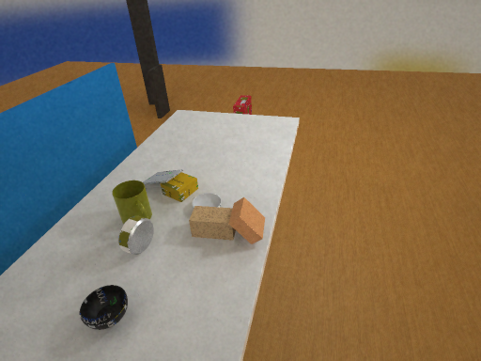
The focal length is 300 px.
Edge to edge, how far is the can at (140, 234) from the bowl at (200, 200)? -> 5 inches
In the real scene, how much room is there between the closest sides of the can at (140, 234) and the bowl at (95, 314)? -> 3 inches
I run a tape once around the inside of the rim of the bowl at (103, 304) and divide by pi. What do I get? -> 3 inches
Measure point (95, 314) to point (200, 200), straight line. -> 15 inches
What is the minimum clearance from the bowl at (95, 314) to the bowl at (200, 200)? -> 11 inches
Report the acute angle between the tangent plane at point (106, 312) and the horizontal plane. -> 1 degree
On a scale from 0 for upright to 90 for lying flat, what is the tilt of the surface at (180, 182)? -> 89 degrees
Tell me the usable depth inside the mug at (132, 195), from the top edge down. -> 3 inches
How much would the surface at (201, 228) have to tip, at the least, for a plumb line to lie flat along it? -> 0 degrees
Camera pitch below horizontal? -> 35 degrees
